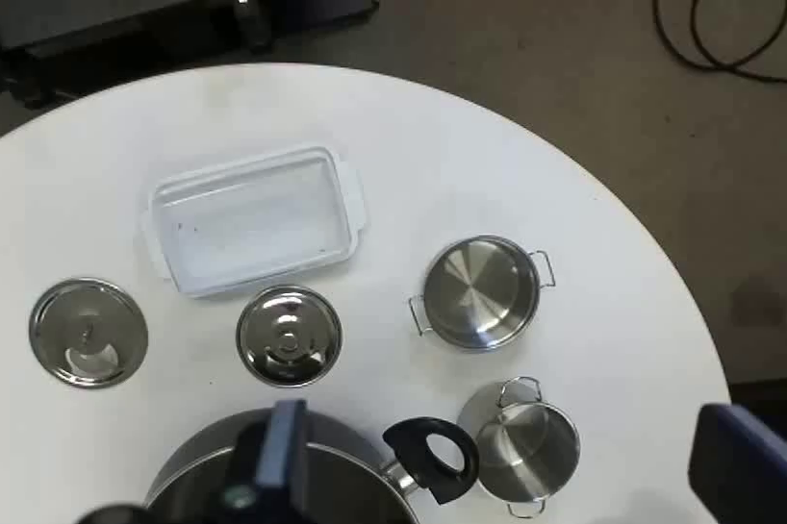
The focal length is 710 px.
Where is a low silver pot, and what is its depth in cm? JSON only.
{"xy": [481, 292], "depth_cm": 60.1}
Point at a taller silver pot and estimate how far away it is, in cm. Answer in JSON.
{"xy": [528, 453], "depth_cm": 62.0}
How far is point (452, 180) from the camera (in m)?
0.606
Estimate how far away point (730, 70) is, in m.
1.390
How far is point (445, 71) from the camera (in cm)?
133.9
